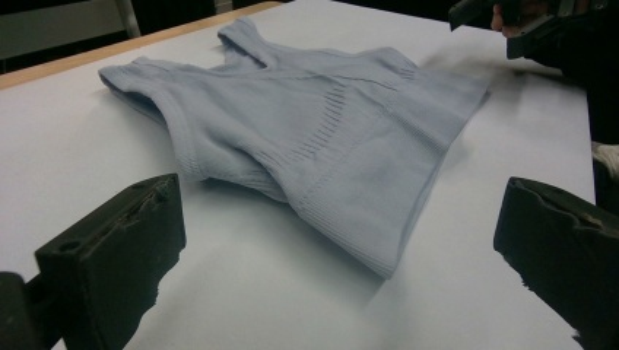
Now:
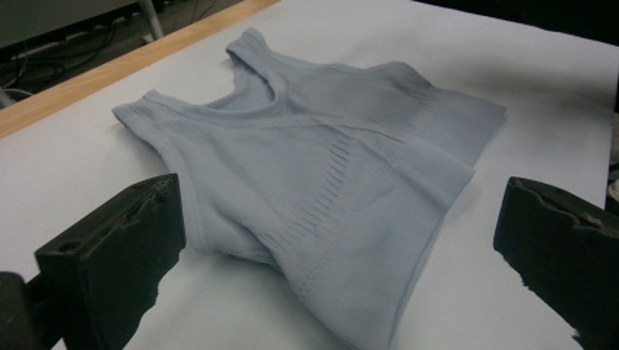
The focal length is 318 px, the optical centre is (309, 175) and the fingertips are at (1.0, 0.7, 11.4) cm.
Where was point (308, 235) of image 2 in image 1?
[307, 159]
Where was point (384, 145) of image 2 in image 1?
[379, 92]
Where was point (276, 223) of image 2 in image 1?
[273, 149]
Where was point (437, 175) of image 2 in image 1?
[432, 120]
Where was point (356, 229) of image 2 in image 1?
[356, 159]
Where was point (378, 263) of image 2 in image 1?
[380, 190]
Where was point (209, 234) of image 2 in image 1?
[201, 156]
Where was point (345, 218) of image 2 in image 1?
[344, 148]
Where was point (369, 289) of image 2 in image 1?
[373, 209]
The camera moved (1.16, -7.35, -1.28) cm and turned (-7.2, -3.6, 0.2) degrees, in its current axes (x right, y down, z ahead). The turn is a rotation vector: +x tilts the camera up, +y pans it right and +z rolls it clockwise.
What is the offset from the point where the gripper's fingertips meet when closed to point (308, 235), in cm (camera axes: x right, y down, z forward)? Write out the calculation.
Match in image 1: (307, 159)
Lens distortion: small
With the camera's turn undone = (307, 159) rotated by (7.2, 3.6, -0.2) degrees = (327, 118)
Disparity in y = 118 - 235 = -117 px
Pixels from centre = 118 - 175 = -57 px
Depth = (focal length * move down - pixels from centre * move ahead) / disparity = (318 * (-7.35) - (-57) * (-1.28)) / (-117) = (-2337.3 - 72.96) / (-117) = -2410.26 / (-117) = 20.6 cm
Right of the camera = (x - centre x) * depth / focal length = (308 - 309) * 20.6 / 318 = -0.1 cm
Down from the camera = (y - centre y) * depth / focal length = (235 - 175) * 20.6 / 318 = 3.9 cm
Offset = (right, down, depth) - fingertips = (-0.1, 3.9, 20.6) - (1.0, 0.7, 11.4) = (-1.1, 3.2, 9.2) cm
Between the fingers? no
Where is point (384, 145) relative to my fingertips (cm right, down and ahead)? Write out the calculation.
Match in image 1: (379, 92)
Lens distortion: small
With the camera's turn undone = (379, 92) rotated by (7.2, 3.6, -0.2) degrees = (403, 46)
Disparity in y = 46 - 145 = -99 px
Pixels from centre = 46 - 175 = -129 px
Depth = (focal length * move down - pixels from centre * move ahead) / disparity = (318 * (-7.35) - (-129) * (-1.28)) / (-99) = (-2337.3 - 165.12) / (-99) = -2502.42 / (-99) = 25.3 cm
Right of the camera = (x - centre x) * depth / focal length = (384 - 309) * 25.3 / 318 = 6.0 cm
Down from the camera = (y - centre y) * depth / focal length = (145 - 175) * 25.3 / 318 = -2.4 cm
Offset = (right, down, depth) - fingertips = (6.0, -2.4, 25.3) - (1.0, 0.7, 11.4) = (5.0, -3.1, 13.9) cm
Between the fingers? no
